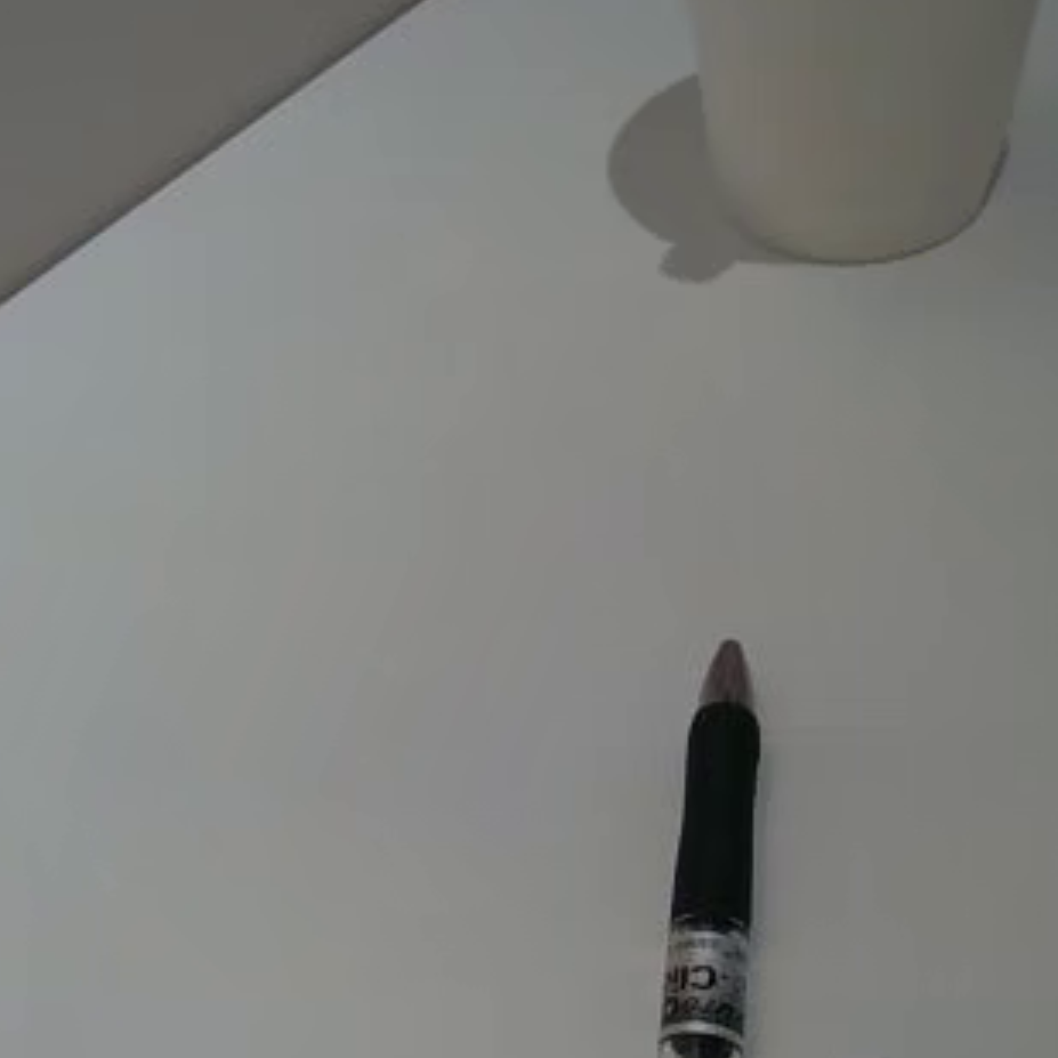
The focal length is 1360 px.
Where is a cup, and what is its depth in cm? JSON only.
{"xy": [861, 25], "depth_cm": 25.0}
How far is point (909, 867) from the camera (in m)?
0.207
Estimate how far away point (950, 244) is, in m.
0.299
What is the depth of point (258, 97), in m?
0.366
